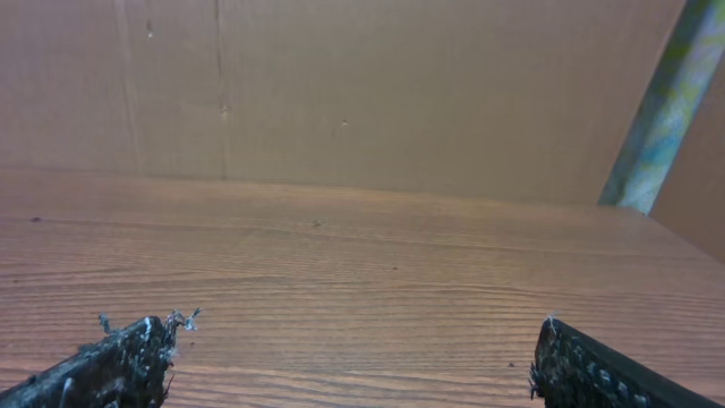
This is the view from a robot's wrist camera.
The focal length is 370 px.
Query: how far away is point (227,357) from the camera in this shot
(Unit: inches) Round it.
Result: 12 inches
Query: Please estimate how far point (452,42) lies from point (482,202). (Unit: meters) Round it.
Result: 0.26 meters
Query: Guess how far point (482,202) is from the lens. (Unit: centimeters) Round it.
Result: 63 centimeters
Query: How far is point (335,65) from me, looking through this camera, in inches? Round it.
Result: 22 inches
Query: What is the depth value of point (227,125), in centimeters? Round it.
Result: 59 centimeters
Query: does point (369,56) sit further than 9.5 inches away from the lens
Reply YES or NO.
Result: YES
